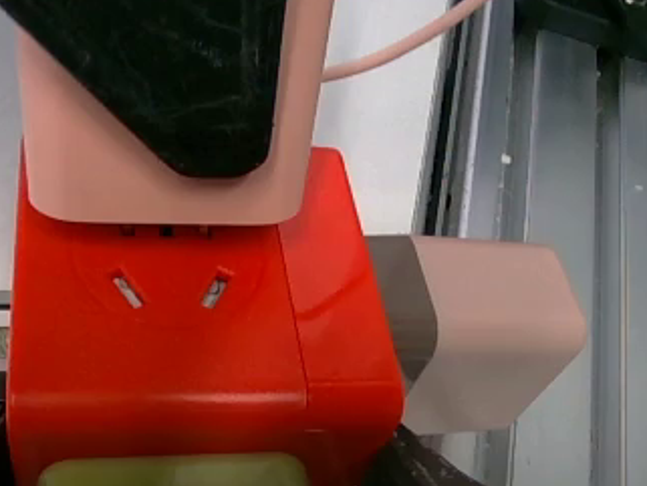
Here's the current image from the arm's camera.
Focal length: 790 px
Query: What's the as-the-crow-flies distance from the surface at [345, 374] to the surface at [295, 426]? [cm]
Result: 1.1 centimetres
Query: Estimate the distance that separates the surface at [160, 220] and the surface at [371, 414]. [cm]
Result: 4.5 centimetres
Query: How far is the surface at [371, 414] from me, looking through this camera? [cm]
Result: 12.5 centimetres
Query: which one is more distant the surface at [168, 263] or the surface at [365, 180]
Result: the surface at [365, 180]
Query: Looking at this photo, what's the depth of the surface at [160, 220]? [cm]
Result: 11.6 centimetres
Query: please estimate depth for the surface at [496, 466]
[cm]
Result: 19.0 centimetres
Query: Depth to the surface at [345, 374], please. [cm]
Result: 12.4 centimetres
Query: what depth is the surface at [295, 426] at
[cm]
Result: 12.2 centimetres
